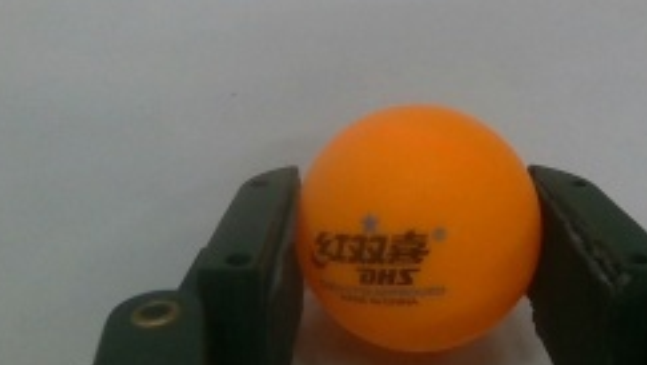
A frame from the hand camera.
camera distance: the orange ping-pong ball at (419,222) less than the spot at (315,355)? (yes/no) Yes.
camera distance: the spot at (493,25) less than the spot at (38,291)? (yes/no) No.
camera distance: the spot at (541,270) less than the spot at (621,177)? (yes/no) Yes.
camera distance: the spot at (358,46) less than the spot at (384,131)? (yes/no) No.
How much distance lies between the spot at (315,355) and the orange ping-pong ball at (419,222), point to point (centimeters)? 4.9
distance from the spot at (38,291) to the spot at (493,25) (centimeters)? 12.7
